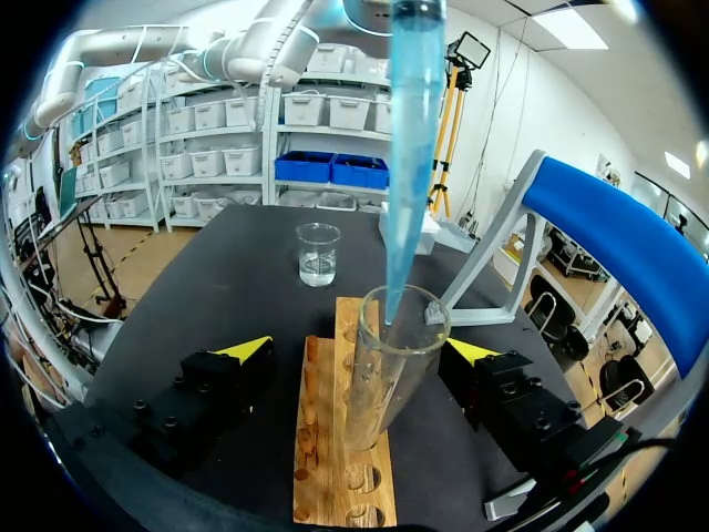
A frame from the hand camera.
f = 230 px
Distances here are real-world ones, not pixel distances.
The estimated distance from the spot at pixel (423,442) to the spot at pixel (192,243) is 0.53 m.
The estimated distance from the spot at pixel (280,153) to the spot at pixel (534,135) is 2.83 m.
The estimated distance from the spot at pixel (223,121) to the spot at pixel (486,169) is 2.63 m.
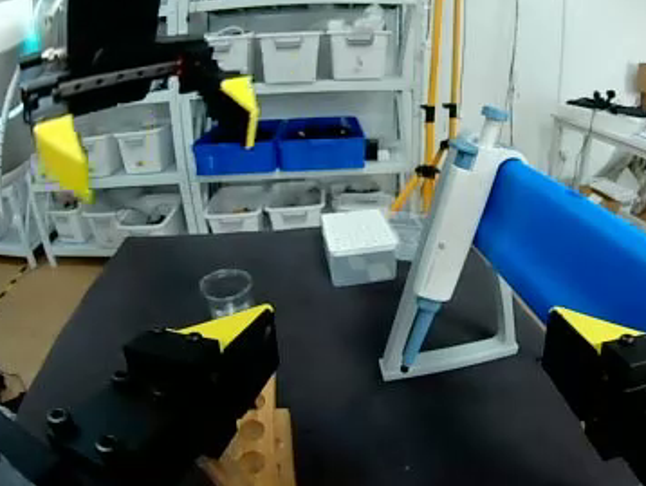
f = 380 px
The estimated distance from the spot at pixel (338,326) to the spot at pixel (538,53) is 2.54 m.
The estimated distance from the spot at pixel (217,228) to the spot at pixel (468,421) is 1.78 m.
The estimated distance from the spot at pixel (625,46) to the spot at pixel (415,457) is 3.33 m.
